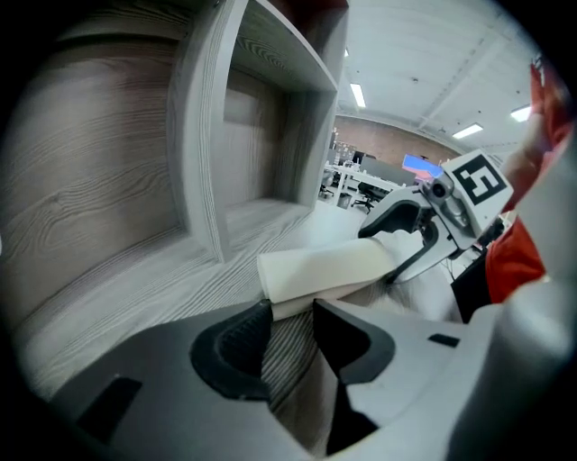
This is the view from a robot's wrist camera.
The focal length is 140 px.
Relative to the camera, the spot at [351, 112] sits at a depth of 117 inches.
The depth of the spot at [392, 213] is 6 inches.
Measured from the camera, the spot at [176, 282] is 4 inches away.
